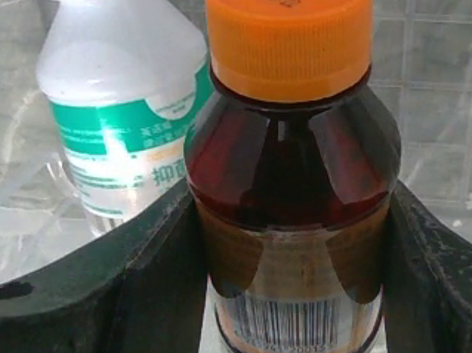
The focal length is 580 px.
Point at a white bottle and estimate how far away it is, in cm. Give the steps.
Pixel: (123, 74)
Edge pixels: (41, 85), (197, 30)
Apparent size = sqrt((197 - 41)^2 + (85 - 30)^2) = 165 px
True size: about 4.3 cm
Distance from the camera = focal length * true size / apparent size = 580 * 4.3 / 165 = 15.1 cm
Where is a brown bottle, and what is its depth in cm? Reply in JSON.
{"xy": [293, 148], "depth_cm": 9.9}
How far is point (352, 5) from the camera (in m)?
0.090
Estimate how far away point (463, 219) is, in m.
0.202
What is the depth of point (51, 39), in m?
0.149
